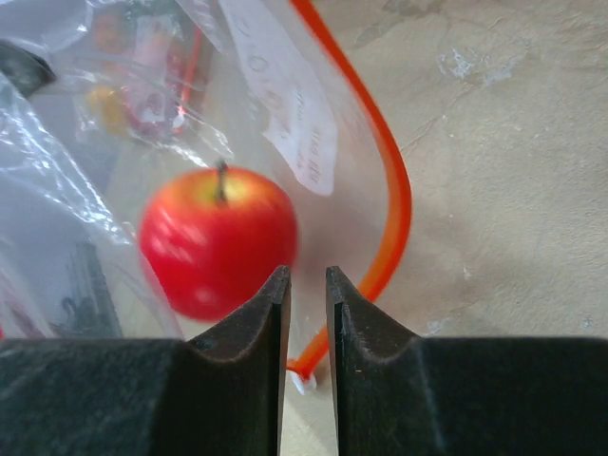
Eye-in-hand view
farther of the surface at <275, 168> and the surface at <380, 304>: The surface at <275, 168>.
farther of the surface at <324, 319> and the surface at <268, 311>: The surface at <324, 319>.
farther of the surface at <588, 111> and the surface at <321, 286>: The surface at <321, 286>.
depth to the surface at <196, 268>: 165 mm.
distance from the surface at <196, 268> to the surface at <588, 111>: 171 mm.
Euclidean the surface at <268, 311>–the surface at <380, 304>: 107 mm.
